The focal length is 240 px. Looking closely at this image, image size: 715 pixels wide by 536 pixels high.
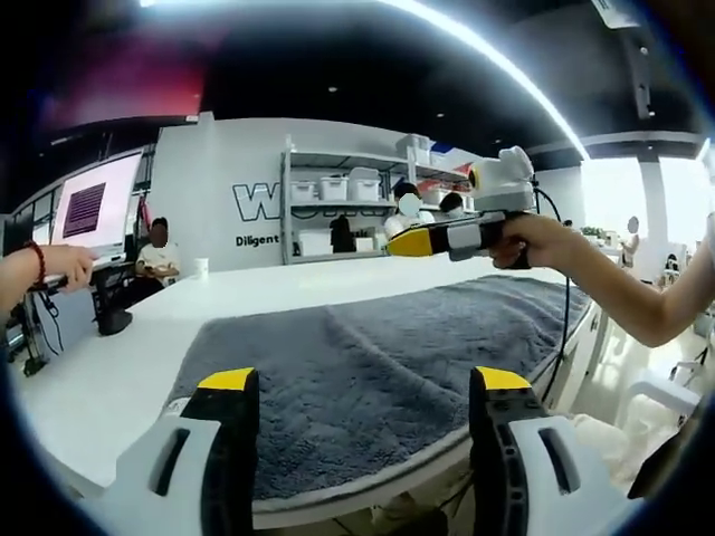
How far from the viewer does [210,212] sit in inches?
92.54

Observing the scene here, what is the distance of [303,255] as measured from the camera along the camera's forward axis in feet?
7.998

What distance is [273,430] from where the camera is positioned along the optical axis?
11.8 centimetres

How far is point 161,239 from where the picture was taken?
1.705 meters

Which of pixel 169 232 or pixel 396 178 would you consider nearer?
pixel 169 232

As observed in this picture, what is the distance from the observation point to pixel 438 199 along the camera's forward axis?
313.4 centimetres

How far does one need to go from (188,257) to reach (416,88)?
136.48 inches

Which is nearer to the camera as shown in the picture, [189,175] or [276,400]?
[276,400]

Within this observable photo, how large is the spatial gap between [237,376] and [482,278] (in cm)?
62.0

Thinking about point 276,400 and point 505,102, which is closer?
point 276,400

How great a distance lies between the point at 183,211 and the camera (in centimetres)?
212.9

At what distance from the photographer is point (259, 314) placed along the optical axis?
0.366 m

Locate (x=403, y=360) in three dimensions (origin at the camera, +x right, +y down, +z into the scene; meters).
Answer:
(0.041, 0.091, 0.214)

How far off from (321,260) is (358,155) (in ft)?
4.227

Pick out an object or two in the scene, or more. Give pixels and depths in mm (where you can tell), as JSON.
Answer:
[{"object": "cup", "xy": [200, 268], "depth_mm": 835}, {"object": "chair", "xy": [670, 391]}, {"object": "dark grey towel", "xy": [369, 369], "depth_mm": 197}, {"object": "white table", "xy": [123, 369]}]

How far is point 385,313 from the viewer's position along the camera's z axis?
1.189ft

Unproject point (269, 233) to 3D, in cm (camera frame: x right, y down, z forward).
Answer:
(-113.7, -40.8, 274.5)

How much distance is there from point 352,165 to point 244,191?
1.422 m
